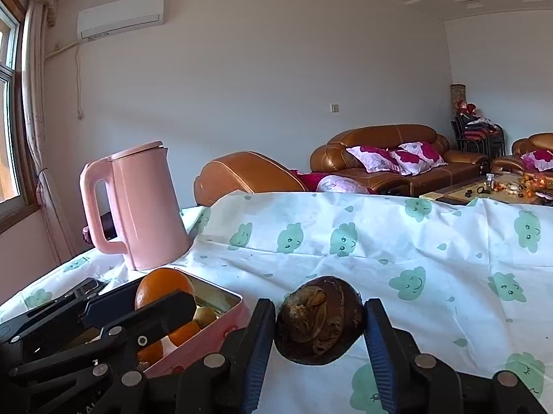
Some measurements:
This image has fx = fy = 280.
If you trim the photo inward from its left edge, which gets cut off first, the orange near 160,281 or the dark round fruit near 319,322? the orange
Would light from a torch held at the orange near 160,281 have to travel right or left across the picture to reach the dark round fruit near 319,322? right
